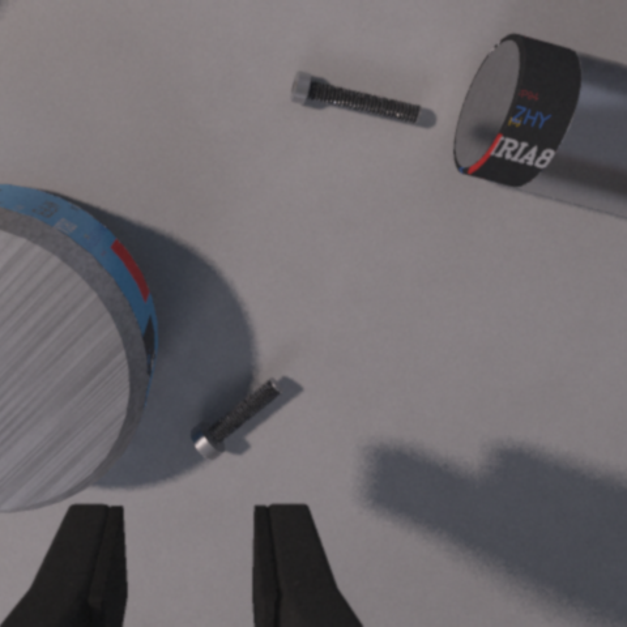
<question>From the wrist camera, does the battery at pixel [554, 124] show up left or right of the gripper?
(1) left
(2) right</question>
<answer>2</answer>
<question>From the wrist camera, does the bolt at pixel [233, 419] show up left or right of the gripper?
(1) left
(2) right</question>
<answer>2</answer>
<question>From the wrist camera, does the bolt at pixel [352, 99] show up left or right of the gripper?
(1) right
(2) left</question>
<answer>1</answer>
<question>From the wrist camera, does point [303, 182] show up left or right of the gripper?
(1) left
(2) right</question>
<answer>2</answer>
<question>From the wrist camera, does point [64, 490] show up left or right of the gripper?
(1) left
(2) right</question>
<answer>1</answer>
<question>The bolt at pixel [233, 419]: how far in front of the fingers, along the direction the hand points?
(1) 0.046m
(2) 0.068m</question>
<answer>2</answer>
